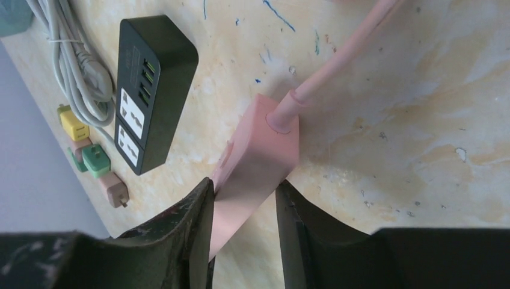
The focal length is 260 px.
To grasp the plug @ x=96, y=159, what opening width is needed?
1. 6.3 cm
2. 3.8 cm
3. 2.3 cm
4. 1.4 cm
2

How far into the scene is the black power strip, counting from the camera?
1. 16.3 cm
2. 10.2 cm
1

Say how far the plug @ x=96, y=159 is from the black power strip @ x=158, y=54.
1. 58.1 cm
2. 105.1 cm
3. 32.2 cm
3

I'd like the distance from the camera to the plug @ x=96, y=159.
1. 41.0 cm
2. 57.7 cm
1

